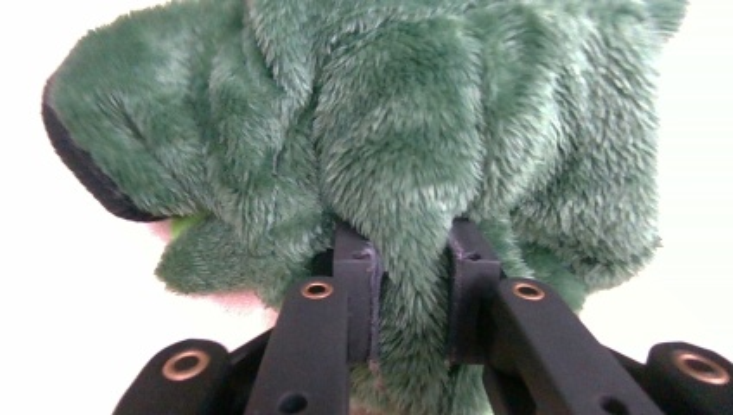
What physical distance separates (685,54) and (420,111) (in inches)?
7.06

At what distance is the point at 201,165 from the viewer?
0.09m

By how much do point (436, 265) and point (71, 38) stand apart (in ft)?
0.46

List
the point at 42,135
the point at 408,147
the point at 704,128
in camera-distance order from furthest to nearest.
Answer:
the point at 704,128 > the point at 42,135 > the point at 408,147

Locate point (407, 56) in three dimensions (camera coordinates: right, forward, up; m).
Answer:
(0.009, 0.083, 0.034)

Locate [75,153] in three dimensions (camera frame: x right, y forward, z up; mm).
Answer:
(-70, 90, 13)

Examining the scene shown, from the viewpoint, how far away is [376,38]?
8.4 cm

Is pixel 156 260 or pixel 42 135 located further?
pixel 42 135

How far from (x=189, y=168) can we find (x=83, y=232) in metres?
0.05

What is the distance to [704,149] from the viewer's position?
0.17m

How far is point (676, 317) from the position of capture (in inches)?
5.56

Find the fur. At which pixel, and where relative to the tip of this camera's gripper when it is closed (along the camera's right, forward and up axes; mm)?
[407, 156], offset (-1, -31, 19)

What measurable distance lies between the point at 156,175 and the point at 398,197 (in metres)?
0.06

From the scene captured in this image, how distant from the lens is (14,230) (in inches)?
4.22

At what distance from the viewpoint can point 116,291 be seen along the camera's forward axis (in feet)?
0.36

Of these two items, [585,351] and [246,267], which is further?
[246,267]

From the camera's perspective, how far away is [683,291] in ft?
0.47

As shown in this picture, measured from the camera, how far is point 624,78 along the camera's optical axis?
8.2 centimetres
